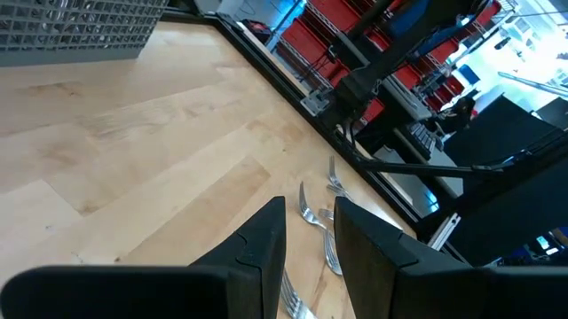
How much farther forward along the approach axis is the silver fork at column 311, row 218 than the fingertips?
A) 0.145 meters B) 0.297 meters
B)
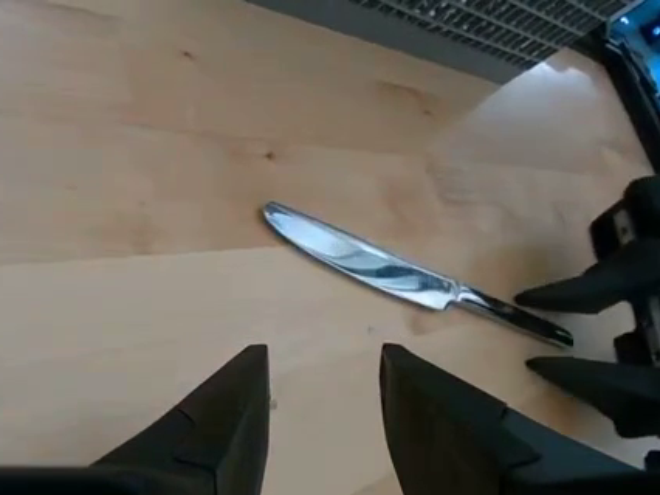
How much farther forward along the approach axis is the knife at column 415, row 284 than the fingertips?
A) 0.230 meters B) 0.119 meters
B)
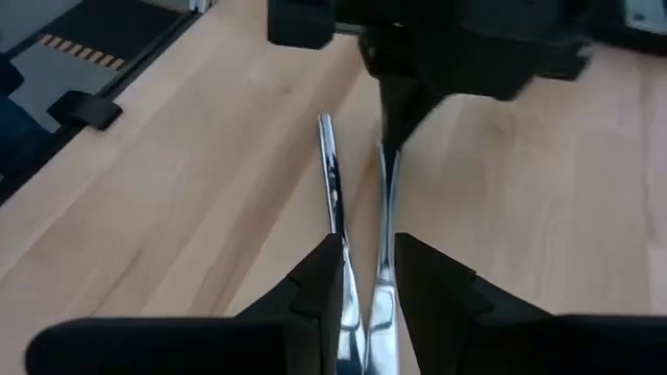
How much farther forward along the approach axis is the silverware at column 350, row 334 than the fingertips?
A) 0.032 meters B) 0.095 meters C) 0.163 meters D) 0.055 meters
D)
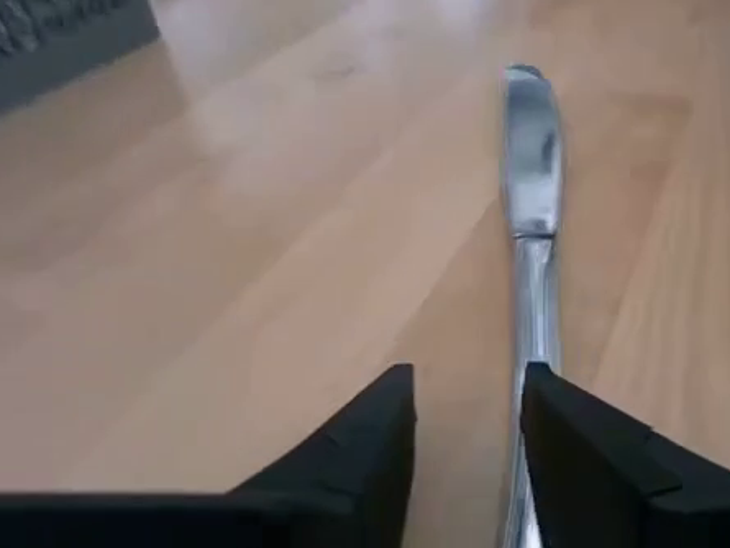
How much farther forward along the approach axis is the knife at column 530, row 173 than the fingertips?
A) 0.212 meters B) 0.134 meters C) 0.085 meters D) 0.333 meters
C)
